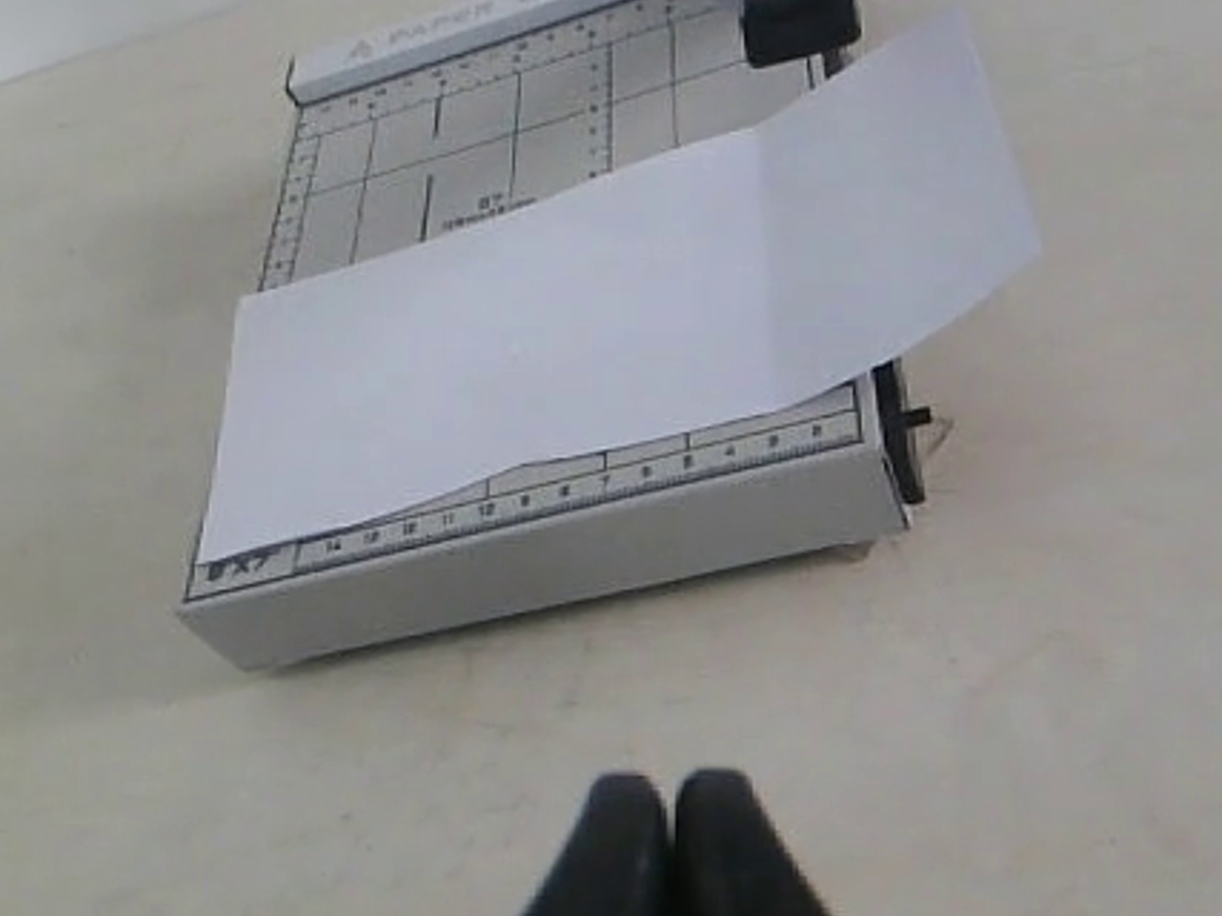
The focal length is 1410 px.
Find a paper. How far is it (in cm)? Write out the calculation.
Position in the image: (745, 270)
Edges: (215, 476), (1010, 152)
Apparent size = √((1010 − 215)² + (476 − 152)²) = 858 px
Actual size ≈ 21.4 cm
Depth = focal length × actual size / apparent size = 1410 × 21.4 / 858 = 35.2 cm
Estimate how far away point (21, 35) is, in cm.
64.2
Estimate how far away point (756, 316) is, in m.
0.339
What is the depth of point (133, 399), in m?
0.471
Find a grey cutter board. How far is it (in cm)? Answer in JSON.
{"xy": [433, 133], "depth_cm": 43.8}
